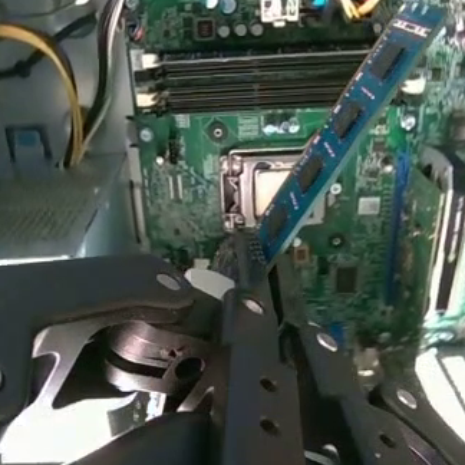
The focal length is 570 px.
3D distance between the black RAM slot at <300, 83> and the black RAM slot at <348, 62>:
1.1 inches
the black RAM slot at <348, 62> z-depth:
12.3 inches
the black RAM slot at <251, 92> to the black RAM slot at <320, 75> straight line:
1.6 inches
